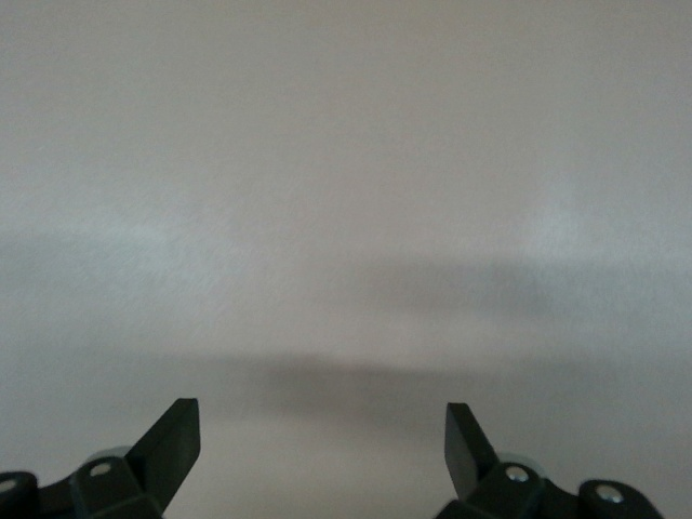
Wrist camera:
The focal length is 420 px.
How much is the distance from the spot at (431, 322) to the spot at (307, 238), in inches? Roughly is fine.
Straight line: 3 inches.
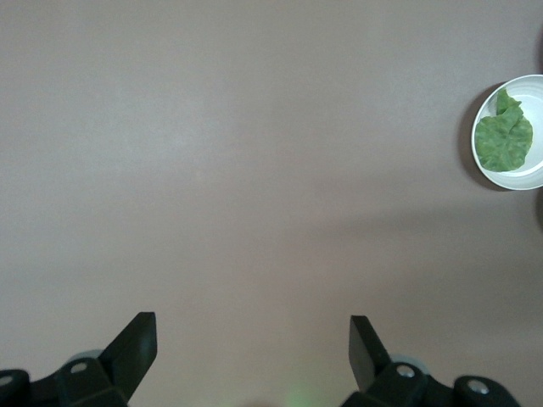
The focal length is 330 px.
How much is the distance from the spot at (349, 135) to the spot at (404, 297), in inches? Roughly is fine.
Straight line: 13 inches.
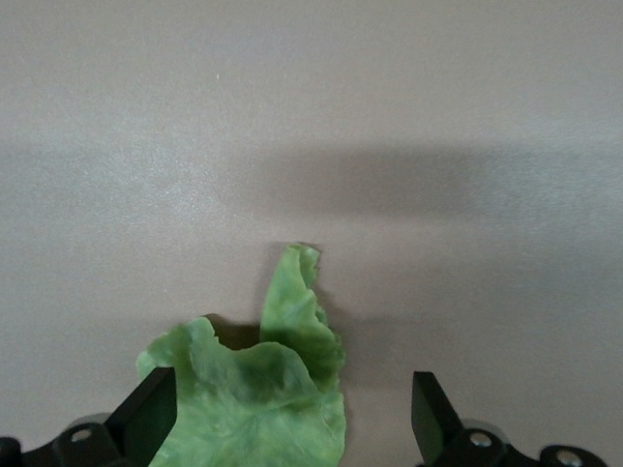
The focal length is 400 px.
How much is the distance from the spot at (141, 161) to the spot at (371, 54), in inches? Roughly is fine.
Straight line: 4 inches.
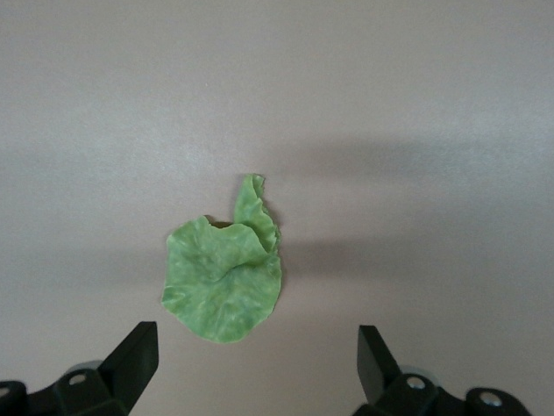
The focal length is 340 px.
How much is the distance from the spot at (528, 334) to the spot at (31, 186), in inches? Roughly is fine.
Straight line: 18 inches.
